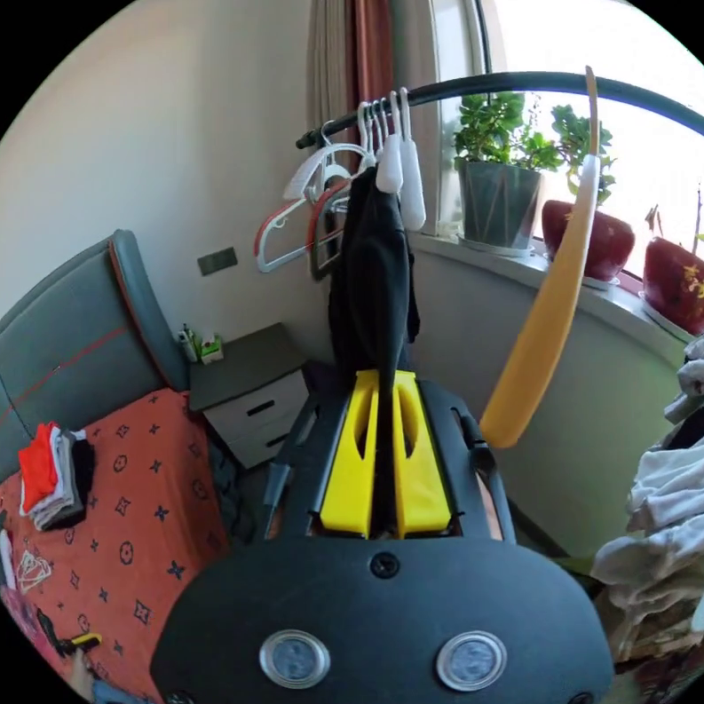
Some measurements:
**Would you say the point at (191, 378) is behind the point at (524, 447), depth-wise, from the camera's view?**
Yes.

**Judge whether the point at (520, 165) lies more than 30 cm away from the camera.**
Yes.

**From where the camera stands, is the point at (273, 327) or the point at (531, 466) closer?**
The point at (531, 466).

